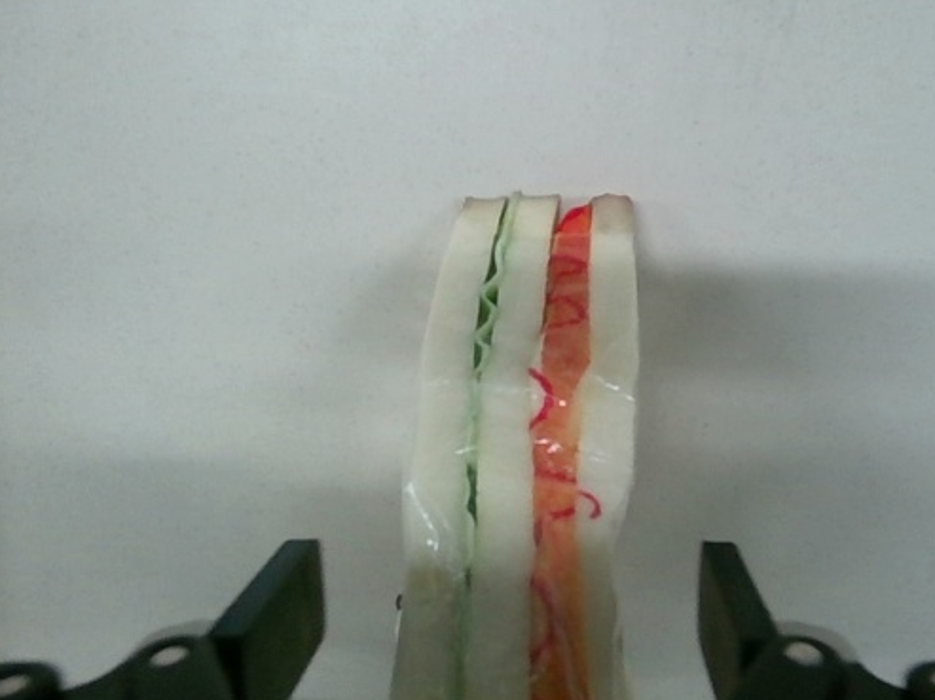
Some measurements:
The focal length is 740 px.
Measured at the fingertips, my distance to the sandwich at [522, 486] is 2.7 cm.
